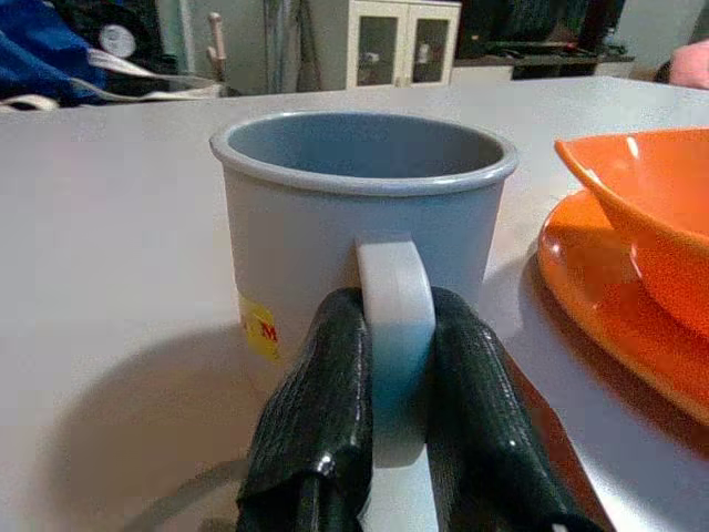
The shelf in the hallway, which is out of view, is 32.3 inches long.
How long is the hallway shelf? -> The hallway shelf is 32.3 inches long.
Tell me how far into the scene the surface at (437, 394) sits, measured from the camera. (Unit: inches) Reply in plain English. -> Approximately 3.0 in.
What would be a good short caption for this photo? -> Gripper holding a mug's handle
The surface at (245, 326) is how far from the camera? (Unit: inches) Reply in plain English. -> Approximately 5.6 in.
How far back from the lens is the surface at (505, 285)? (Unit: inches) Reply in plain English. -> It's 8.5 in away.
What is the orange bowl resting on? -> The orange bowl is resting on an orange plate.
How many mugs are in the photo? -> There is one mug.
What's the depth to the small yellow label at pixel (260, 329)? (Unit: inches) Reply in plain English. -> About 5.2 in from the camera.
